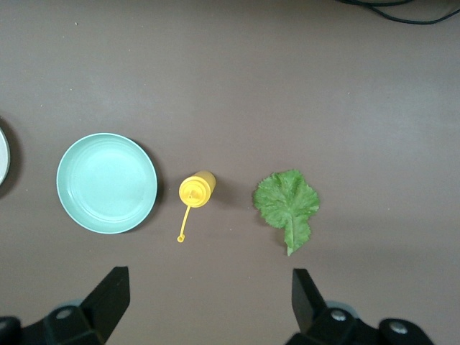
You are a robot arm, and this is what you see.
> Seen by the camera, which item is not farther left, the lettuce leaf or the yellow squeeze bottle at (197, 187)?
the lettuce leaf
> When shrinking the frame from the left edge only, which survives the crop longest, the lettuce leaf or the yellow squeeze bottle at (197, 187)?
the lettuce leaf
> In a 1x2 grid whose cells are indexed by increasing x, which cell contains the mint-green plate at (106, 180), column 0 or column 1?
column 0
